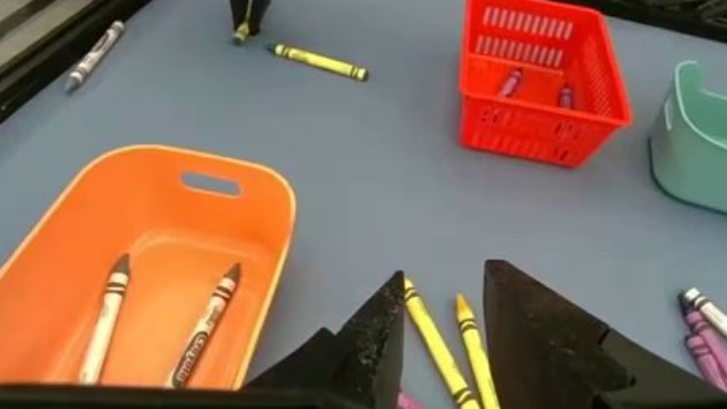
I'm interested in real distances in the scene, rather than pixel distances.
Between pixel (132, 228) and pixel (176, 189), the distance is 3.4 centimeters.
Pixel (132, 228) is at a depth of 28.9 centimeters.
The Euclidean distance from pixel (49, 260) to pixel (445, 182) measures 23.0 centimeters.
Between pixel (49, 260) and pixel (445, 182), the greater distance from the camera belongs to pixel (445, 182).
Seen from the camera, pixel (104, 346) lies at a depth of 25.2 centimeters.
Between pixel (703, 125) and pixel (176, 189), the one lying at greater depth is pixel (703, 125).
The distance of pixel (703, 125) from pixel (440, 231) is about 24.9 centimeters.
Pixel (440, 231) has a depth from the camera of 32.5 centimeters.
